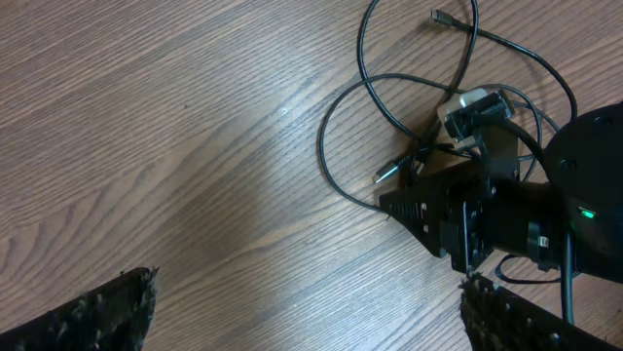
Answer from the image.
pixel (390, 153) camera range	34.2 centimetres.
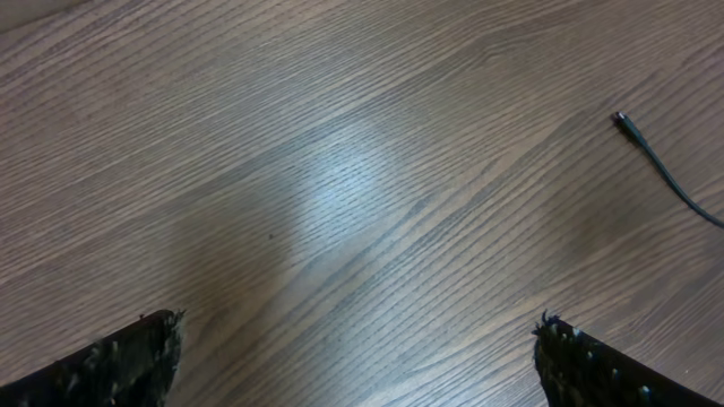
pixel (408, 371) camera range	30.0 centimetres.
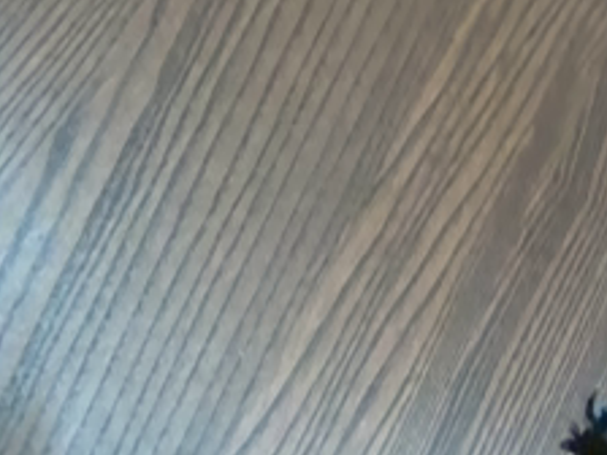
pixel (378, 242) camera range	37.8 centimetres.
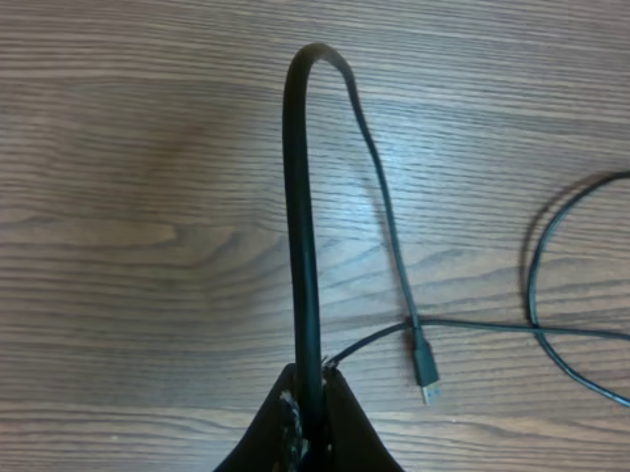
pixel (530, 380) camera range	30.2 centimetres.
